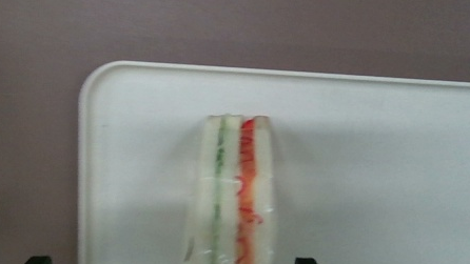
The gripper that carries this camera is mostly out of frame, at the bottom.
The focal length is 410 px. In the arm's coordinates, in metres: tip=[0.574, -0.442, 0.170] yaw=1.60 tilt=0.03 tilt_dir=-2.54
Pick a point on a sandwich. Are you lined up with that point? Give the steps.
Sandwich: at (231, 232)
Going straight down, the gripper lands at: (192, 181)
Gap right in the picture ≈ 0.025 m
Gap up in the picture ≈ -0.025 m
Picture right, in the arm's axes = (cos(yaw), sin(yaw)) = (cos(1.60), sin(1.60)) = (-0.029, 1.000)
Picture up, in the arm's axes = (-sin(yaw), cos(yaw)) = (-1.000, -0.029)
Move = gap right * picture right + gap up * picture up = 0.025 * (-0.029, 1.000) + (-0.025) * (-1.000, -0.029) = (0.024, 0.026) m
New position = tip + move = (0.574, -0.442) + (0.024, 0.026) = (0.598, -0.416) m
Length of the move = sqrt(0.024^2 + 0.026^2) = 0.035 m
Lined up (within 0.02 m)? 0.035 >= 0.02, so no
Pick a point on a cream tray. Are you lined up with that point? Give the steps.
Cream tray: at (393, 189)
Going straight down, the gripper lands at: (192, 181)
Gap right in the picture ≈ 0.160 m
Gap up in the picture ≈ -0.020 m
Picture right, in the arm's axes = (cos(yaw), sin(yaw)) = (cos(1.60), sin(1.60)) = (-0.029, 1.000)
Picture up, in the arm's axes = (-sin(yaw), cos(yaw)) = (-1.000, -0.029)
Move = gap right * picture right + gap up * picture up = 0.160 * (-0.029, 1.000) + (-0.020) * (-1.000, -0.029) = (0.015, 0.161) m
New position = tip + move = (0.574, -0.442) + (0.015, 0.161) = (0.589, -0.281) m
Length of the move = sqrt(0.015^2 + 0.161^2) = 0.162 m
Lined up (within 0.02 m)? 0.162 >= 0.02, so no
